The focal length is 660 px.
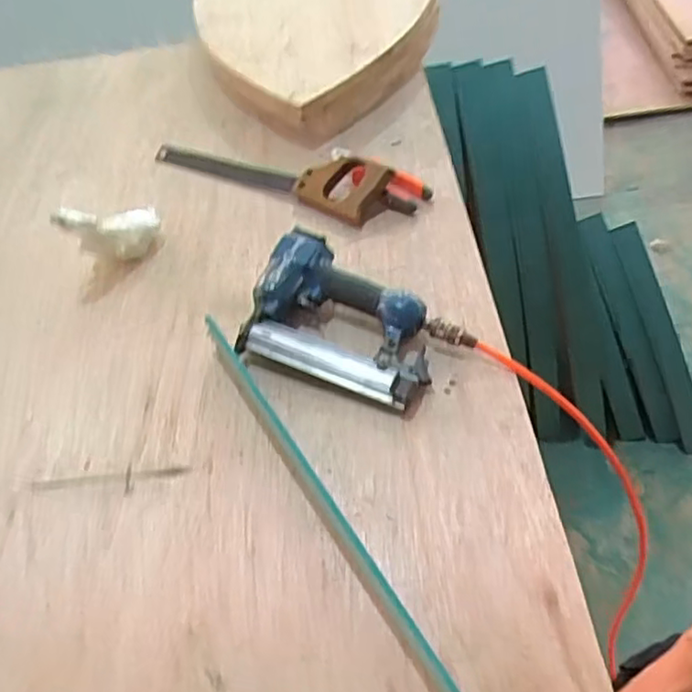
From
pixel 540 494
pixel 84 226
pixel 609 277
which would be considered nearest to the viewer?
pixel 540 494

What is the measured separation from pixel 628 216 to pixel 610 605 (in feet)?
3.883

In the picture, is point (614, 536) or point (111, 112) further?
point (614, 536)

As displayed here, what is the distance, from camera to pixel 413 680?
0.508 metres

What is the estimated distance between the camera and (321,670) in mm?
519

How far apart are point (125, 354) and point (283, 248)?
0.221 meters

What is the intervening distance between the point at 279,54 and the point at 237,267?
1.456ft

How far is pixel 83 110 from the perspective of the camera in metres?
1.109

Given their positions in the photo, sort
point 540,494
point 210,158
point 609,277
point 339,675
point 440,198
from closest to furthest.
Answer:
point 339,675 → point 540,494 → point 440,198 → point 210,158 → point 609,277

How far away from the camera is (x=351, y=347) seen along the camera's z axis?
2.478 ft

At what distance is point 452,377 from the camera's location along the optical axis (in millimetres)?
693

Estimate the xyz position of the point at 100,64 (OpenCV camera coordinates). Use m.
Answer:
(-0.445, -0.509, 1.188)

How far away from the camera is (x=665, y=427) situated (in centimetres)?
148.4

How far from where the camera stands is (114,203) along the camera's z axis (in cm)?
101.5

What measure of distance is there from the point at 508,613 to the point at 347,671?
13.9 cm

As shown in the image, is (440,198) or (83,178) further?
(83,178)

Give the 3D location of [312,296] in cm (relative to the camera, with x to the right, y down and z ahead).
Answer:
(-3.8, -5.6, 74.2)

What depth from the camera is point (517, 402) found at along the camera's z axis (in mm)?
663

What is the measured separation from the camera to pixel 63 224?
766 mm

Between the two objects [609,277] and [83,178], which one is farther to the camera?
[609,277]

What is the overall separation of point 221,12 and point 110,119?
11.62 inches

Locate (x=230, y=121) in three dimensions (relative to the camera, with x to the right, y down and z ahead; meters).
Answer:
(-0.194, -0.376, 1.099)

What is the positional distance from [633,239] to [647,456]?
1.615ft
